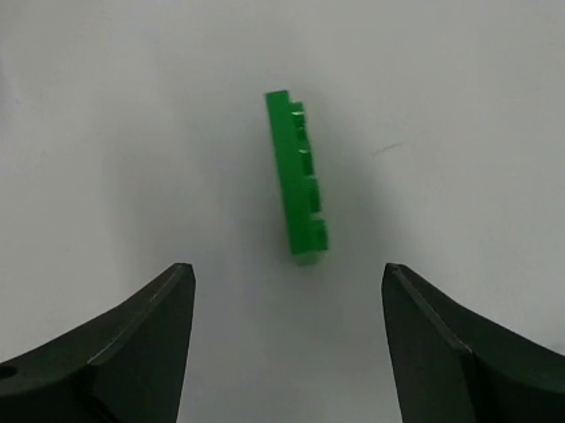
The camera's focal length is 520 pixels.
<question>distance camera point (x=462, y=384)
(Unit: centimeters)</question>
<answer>8.2 centimeters</answer>
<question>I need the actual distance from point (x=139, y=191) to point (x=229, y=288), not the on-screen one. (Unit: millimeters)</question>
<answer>59 millimeters</answer>
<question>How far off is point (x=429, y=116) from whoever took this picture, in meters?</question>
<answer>0.225 meters</answer>
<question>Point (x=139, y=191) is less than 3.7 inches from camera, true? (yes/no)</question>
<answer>No</answer>
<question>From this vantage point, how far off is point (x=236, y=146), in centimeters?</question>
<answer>22.9 centimeters</answer>
